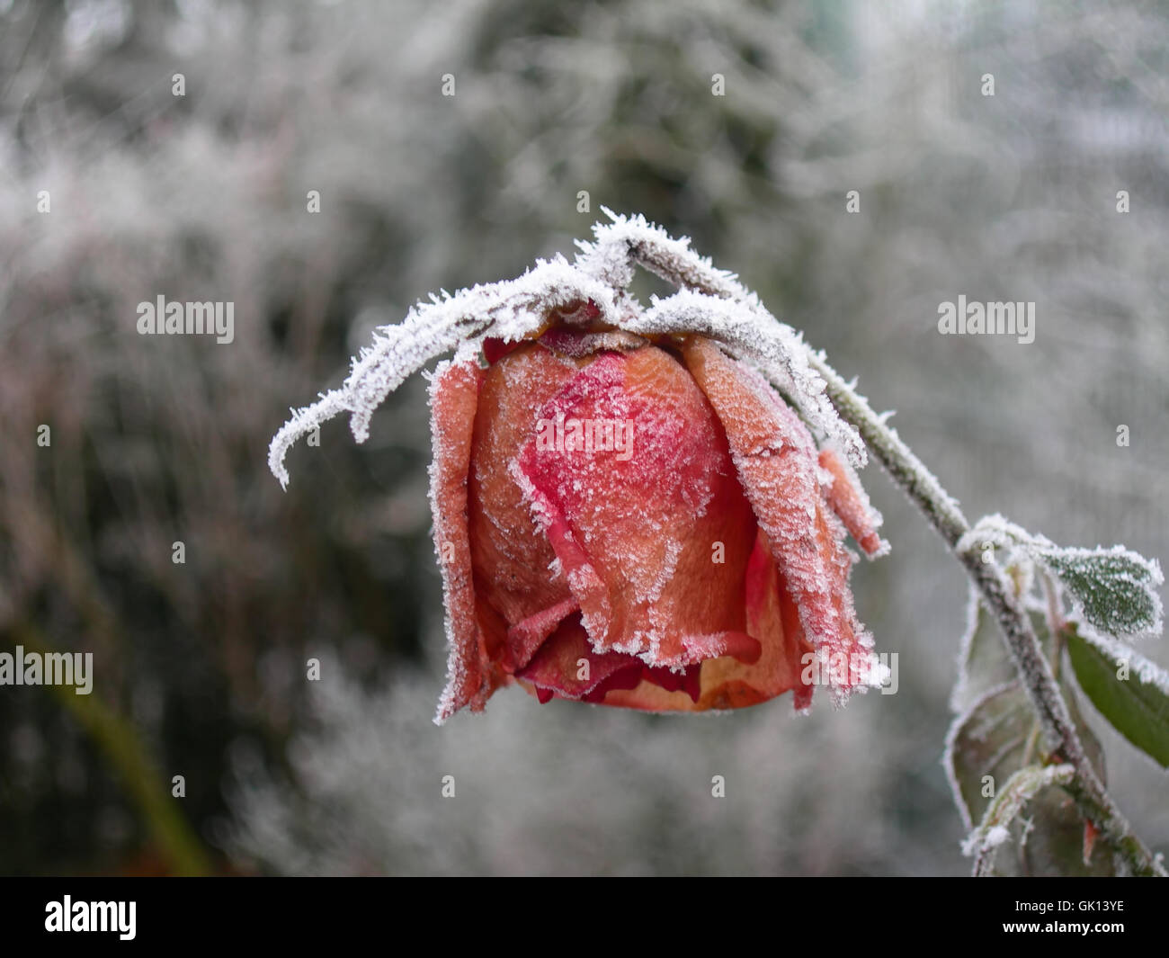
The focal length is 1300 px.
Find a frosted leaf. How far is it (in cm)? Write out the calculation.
Location: (1087, 578)
Edges: (975, 524), (1162, 613)
Apparent size = √((1162 − 975)² + (613 − 524)²) = 207 px
Physical size ≈ 2.6 cm
Distance = focal length × physical size ÷ apparent size = 1300 × 2.6 ÷ 207 = 16.3 cm
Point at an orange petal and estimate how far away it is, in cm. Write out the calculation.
Location: (455, 533)
Edges: (448, 365), (462, 705)
Apparent size = √((462 − 448)² + (705 − 365)²) = 340 px
Physical size ≈ 4.0 cm
Distance = focal length × physical size ÷ apparent size = 1300 × 4.0 ÷ 340 = 15.3 cm
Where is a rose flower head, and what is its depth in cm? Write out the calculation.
Location: (630, 487)
Edges: (424, 304), (873, 684)
Apparent size = √((873 − 424)² + (684 − 304)²) = 588 px
Physical size ≈ 6.8 cm
Distance = focal length × physical size ÷ apparent size = 1300 × 6.8 ÷ 588 = 15.0 cm
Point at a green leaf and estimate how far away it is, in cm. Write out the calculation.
Location: (1044, 804)
Edges: (971, 708), (1063, 874)
Apparent size = √((1063 − 971)² + (874 − 708)²) = 190 px
Physical size ≈ 2.9 cm
Distance = focal length × physical size ÷ apparent size = 1300 × 2.9 ÷ 190 = 19.8 cm
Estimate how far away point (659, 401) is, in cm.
15.2
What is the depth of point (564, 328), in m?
0.158
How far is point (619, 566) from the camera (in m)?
0.148
